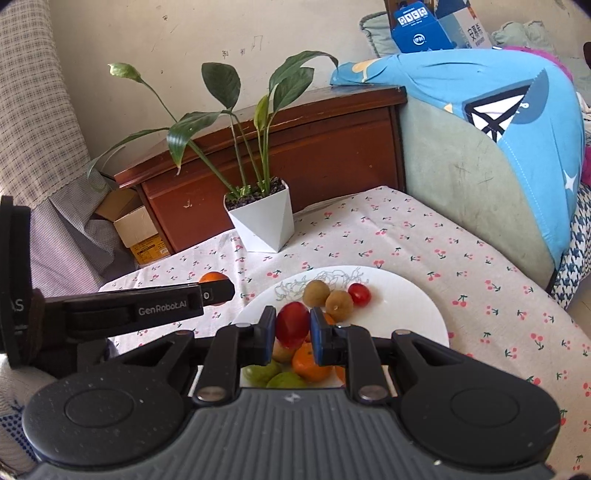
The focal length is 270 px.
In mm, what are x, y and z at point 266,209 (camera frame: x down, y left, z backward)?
(-51, 32, -358)

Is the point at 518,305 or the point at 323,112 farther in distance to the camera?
the point at 323,112

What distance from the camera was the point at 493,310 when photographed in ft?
0.66

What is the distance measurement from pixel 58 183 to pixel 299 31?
743mm

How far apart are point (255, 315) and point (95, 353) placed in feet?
0.55

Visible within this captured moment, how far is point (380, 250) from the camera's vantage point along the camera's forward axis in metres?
0.33

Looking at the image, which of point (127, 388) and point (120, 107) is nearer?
point (127, 388)

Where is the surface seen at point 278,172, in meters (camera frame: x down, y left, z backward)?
(-0.121, 0.020, -0.431)

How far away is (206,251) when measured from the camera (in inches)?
17.56

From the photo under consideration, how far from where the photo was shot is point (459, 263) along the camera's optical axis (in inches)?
10.41

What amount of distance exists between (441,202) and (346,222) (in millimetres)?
168

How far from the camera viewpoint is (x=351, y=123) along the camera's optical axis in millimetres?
407

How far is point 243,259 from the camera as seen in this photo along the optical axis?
40.0 centimetres

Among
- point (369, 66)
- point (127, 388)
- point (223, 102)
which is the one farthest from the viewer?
point (369, 66)

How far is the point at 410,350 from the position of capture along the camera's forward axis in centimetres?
7.5

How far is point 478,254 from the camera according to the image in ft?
0.86

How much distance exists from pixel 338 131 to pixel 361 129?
40 mm

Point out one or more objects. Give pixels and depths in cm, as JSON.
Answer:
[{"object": "small red tomato", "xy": [359, 294], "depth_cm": 25.0}, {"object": "plate", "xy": [400, 311], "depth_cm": 23.5}, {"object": "oval red cherry tomato", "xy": [293, 325], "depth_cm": 12.9}]
